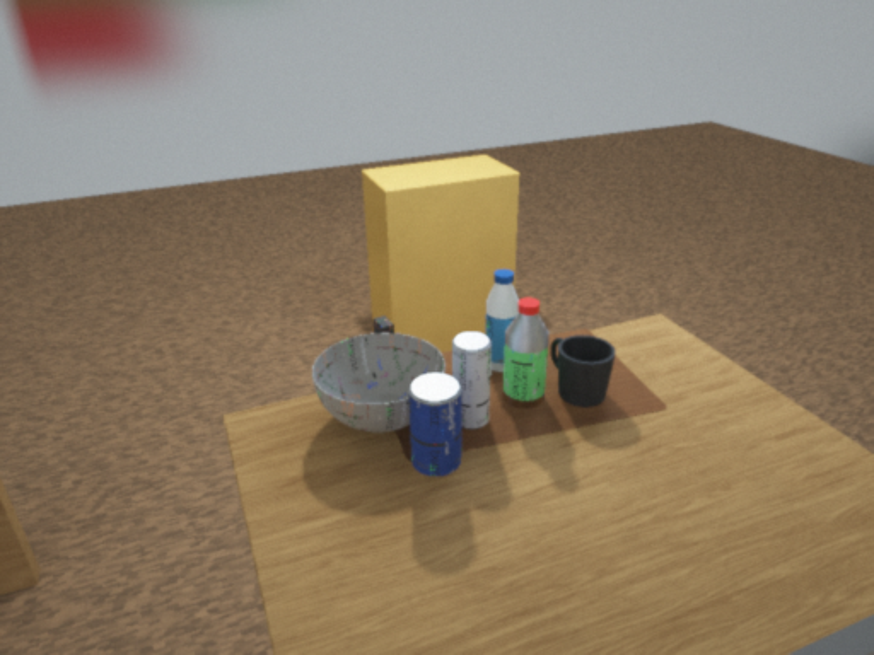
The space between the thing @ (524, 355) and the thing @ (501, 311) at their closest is 0.044 metres.
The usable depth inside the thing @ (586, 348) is 0.073 metres.
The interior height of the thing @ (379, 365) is 0.081 metres.
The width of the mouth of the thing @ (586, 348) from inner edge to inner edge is 0.074 metres.
